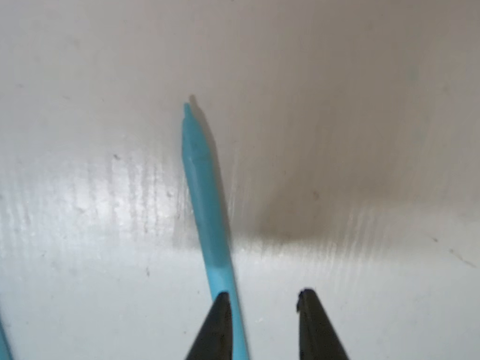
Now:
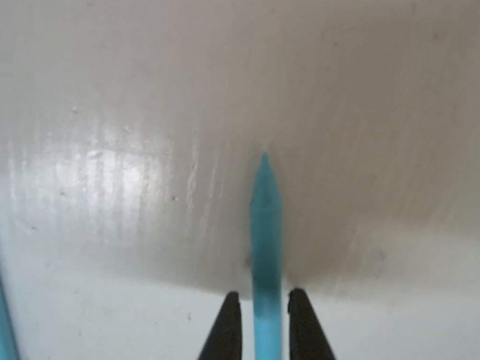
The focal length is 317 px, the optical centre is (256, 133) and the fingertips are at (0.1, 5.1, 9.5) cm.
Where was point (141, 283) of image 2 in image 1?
[100, 241]
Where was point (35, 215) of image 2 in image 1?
out of view
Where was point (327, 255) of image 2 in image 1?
[264, 198]
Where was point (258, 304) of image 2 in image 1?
[206, 254]
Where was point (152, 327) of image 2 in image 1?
[116, 284]
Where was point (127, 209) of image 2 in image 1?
[78, 172]
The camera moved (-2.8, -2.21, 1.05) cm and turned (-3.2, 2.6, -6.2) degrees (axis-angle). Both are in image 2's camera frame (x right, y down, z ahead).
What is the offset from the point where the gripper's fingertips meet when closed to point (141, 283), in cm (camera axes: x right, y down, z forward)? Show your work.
Same point in image 1: (100, 241)
Lens distortion: small
Corrected for the turn = (100, 241) rotated by (3.2, -2.6, 6.2) degrees = (74, 206)
Shift in y = 206 - 283 = -77 px
Pixels from centre = 206 - 133 = 73 px
Depth = (focal length · move down - pixels from centre · move ahead) / shift = (317 · (-2.21) - 73 · 1.05) / (-77) = (-700.57 - 76.65) / (-77) = -777.22 / (-77) = 10.1 cm
Right of the camera ≈ -3.7 cm
Down from the camera ≈ 4.5 cm
Offset = (right, down, depth) - fingertips = (-3.7, 4.5, 10.1) - (0.1, 5.1, 9.5) = (-3.8, -0.6, 0.6) cm
Between the fingers? maybe
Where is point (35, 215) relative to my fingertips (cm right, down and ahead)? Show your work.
Same point in image 1: out of view, so can't triangulate
Depth ≈ 9.2 cm
Right of the camera ≈ -6.5 cm
Down from the camera ≈ 2.2 cm
Offset = (right, down, depth) - fingertips = (-6.5, 2.2, 9.2) - (0.1, 5.1, 9.5) = (-6.6, -2.9, -0.3) cm
Between the fingers? no
